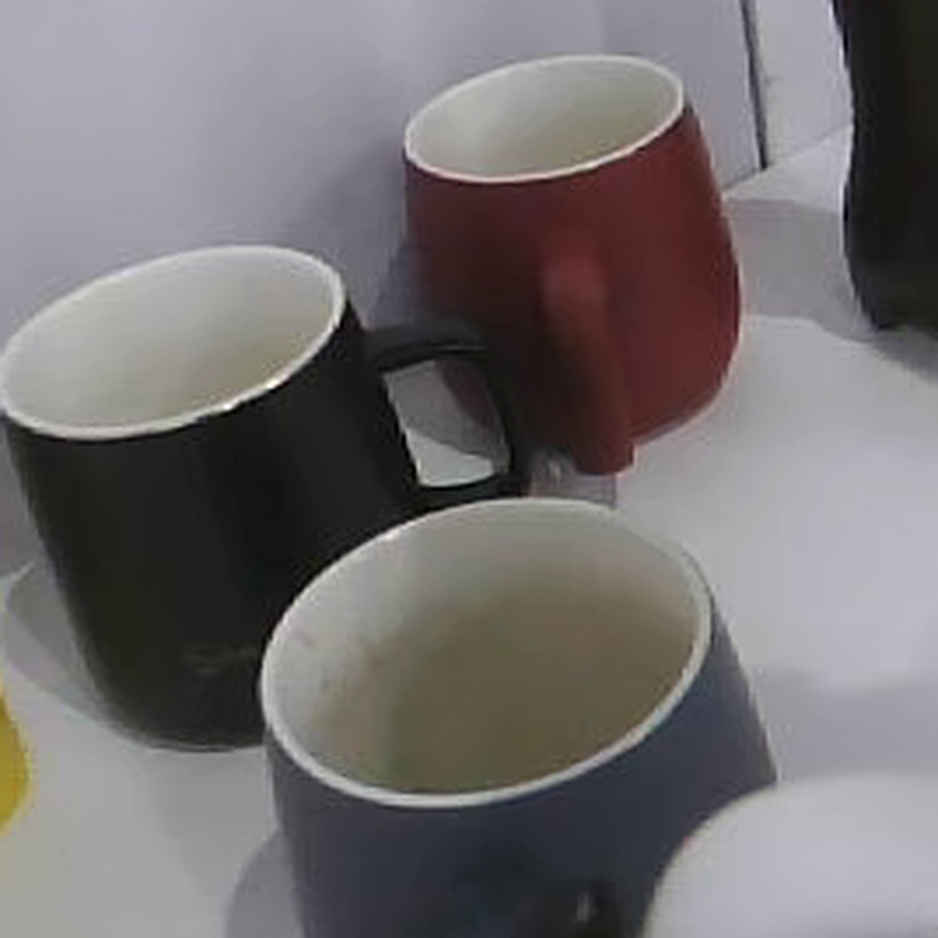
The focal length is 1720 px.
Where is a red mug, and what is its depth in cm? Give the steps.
Position in the image: (568, 229)
Edges: (431, 303), (726, 225)
Span in pixels = sqrt((726 - 431)**2 + (303 - 225)**2) = 305 px
True span ~ 8.3 cm
Depth = focal length * true span / span in pixels = 1720 * 8.3 / 305 = 46.8 cm
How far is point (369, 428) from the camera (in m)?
0.393
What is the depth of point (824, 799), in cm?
10.0
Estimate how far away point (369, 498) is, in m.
0.394
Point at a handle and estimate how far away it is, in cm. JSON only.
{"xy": [810, 890], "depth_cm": 9.4}
